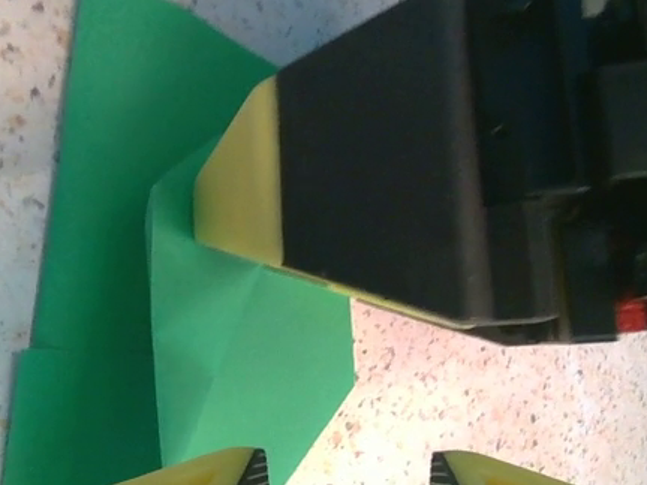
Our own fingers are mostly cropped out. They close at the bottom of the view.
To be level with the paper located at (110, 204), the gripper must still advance 7 centimetres.
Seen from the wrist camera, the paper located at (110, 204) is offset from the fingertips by 6 centimetres to the left.
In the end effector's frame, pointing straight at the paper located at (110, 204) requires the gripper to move up.
